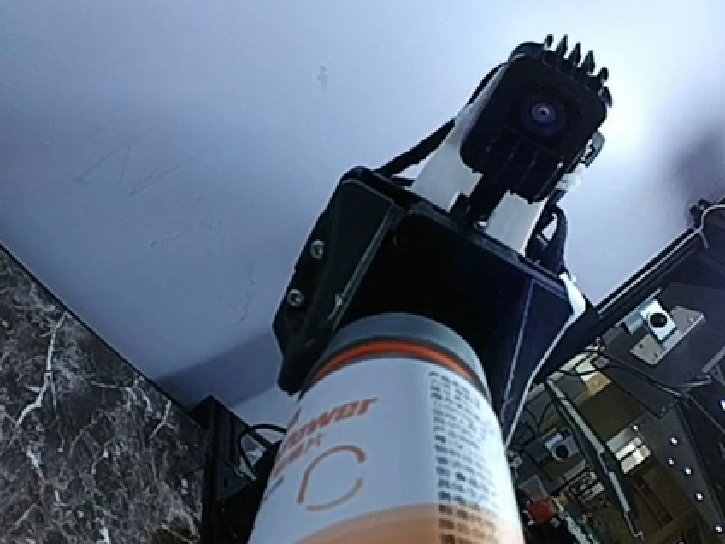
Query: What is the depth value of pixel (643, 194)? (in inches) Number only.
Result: 30.3
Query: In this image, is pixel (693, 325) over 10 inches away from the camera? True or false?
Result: true
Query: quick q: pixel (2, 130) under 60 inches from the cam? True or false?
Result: true
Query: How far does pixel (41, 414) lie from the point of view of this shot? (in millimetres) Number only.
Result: 472
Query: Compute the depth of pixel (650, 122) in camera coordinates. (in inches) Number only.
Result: 28.6
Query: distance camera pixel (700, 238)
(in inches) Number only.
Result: 31.2
